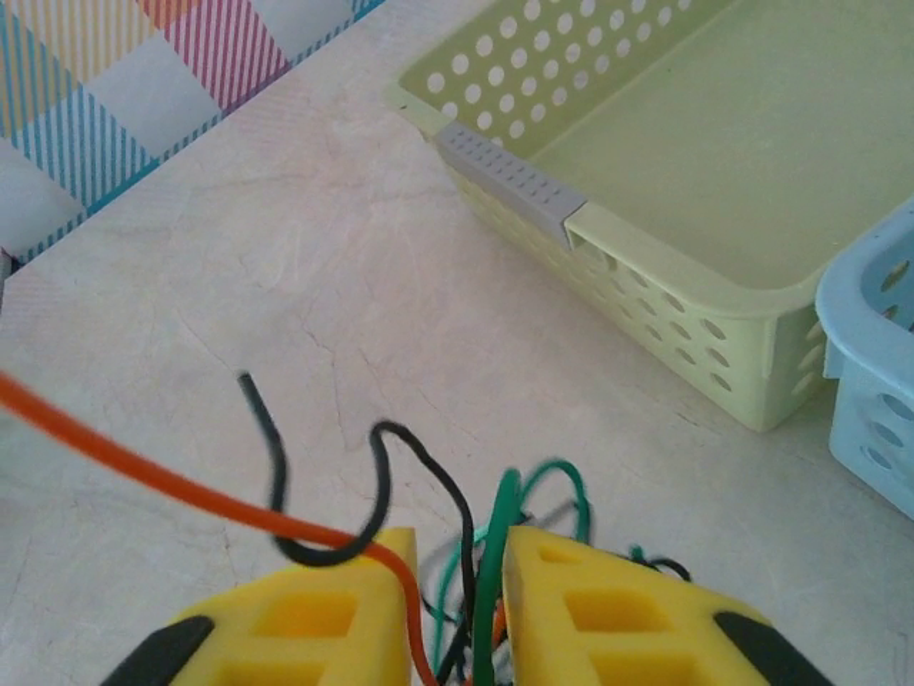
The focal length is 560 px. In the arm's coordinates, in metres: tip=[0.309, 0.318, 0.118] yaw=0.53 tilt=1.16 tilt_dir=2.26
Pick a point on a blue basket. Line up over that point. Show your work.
Blue basket: pixel (864, 303)
Going straight down, the gripper lands at: (578, 660)
Gap right in the picture ~ 0.080 m
Gap up in the picture ~ 0.045 m
Picture right, in the arm's axes = (cos(yaw), sin(yaw)) = (cos(0.53), sin(0.53)) = (0.863, 0.506)
Picture up, in the arm's axes = (-sin(yaw), cos(yaw)) = (-0.506, 0.863)
Move = gap right * picture right + gap up * picture up = 0.080 * (0.863, 0.506) + 0.045 * (-0.506, 0.863) = (0.046, 0.079) m
Target = tip + move = (0.309, 0.318) + (0.046, 0.079) = (0.355, 0.397) m
Distance to move = sqrt(0.046**2 + 0.079**2) = 0.091 m
Lined up to begin with (within 0.02 m)? 0.091 >= 0.02, so no
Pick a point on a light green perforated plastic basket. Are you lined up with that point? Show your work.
Light green perforated plastic basket: pixel (683, 153)
Going straight down, the gripper lands at: (578, 660)
Gap right in the picture ~ 0.083 m
Gap up in the picture ~ 0.210 m
Picture right, in the arm's axes = (cos(yaw), sin(yaw)) = (cos(0.53), sin(0.53)) = (0.863, 0.506)
Picture up, in the arm's axes = (-sin(yaw), cos(yaw)) = (-0.506, 0.863)
Move = gap right * picture right + gap up * picture up = 0.083 * (0.863, 0.506) + 0.210 * (-0.506, 0.863) = (-0.035, 0.223) m
Target = tip + move = (0.309, 0.318) + (-0.035, 0.223) = (0.274, 0.541) m
Distance to move = sqrt((-0.035)**2 + 0.223**2) = 0.226 m
Lined up (within 0.02 m)? 0.226 >= 0.02, so no
